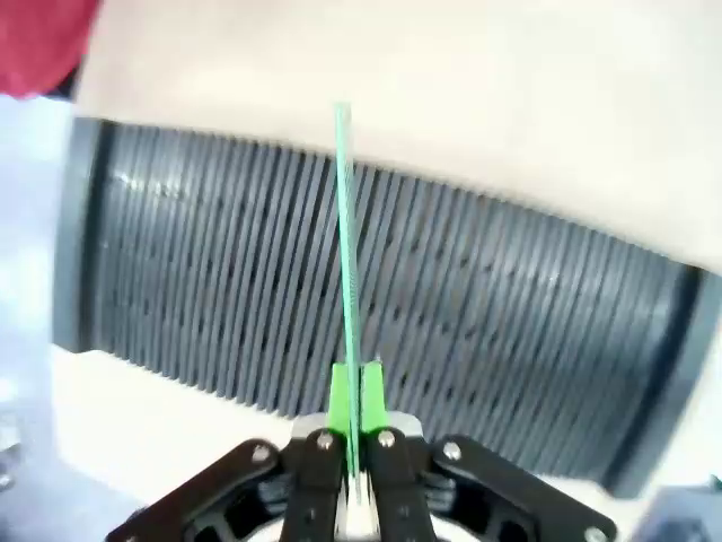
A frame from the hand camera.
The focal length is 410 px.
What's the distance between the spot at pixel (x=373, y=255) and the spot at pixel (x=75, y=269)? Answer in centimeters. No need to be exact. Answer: 21 centimeters
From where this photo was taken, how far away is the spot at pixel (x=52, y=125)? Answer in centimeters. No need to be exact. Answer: 120 centimeters
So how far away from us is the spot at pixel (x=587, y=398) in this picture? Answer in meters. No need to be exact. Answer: 0.24 meters
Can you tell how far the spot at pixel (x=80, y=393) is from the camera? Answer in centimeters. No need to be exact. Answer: 31 centimeters
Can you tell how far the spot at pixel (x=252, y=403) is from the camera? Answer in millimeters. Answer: 274 millimeters
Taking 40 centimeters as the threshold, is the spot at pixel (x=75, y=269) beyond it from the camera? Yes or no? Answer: No
